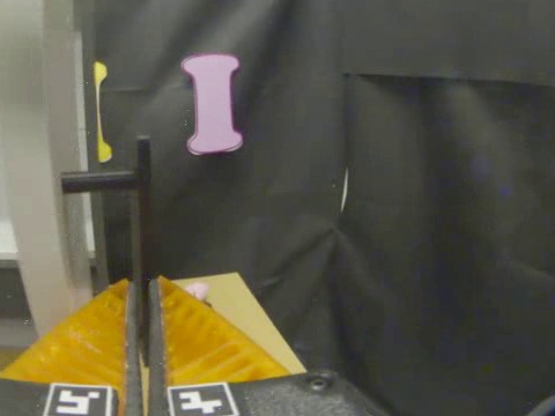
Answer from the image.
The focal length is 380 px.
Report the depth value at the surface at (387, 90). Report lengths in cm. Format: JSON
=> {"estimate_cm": 98.8}
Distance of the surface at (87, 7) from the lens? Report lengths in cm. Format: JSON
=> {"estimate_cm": 33.9}
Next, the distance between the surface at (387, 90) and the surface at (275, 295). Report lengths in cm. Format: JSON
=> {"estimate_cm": 86.4}
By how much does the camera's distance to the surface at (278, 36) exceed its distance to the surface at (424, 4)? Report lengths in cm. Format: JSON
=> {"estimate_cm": 22.3}
